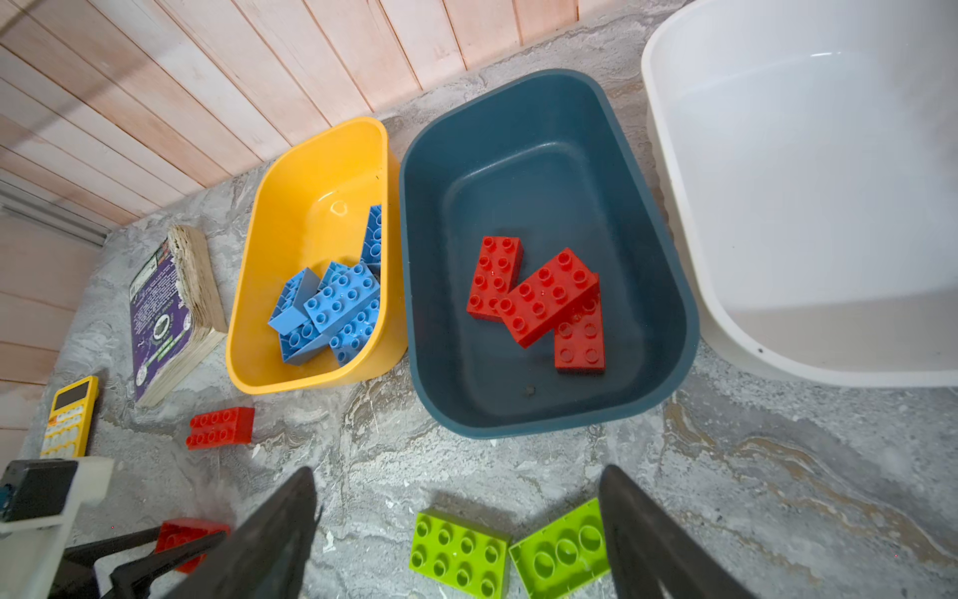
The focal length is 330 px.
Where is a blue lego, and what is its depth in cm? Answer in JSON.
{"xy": [301, 288], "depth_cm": 32.4}
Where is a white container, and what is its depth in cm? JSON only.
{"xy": [803, 96], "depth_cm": 24.1}
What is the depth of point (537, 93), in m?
0.27
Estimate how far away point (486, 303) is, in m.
0.26
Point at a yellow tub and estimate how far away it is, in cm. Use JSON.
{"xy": [337, 175], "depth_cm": 38.8}
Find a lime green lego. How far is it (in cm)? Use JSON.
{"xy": [457, 554], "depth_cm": 21.3}
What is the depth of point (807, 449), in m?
0.18
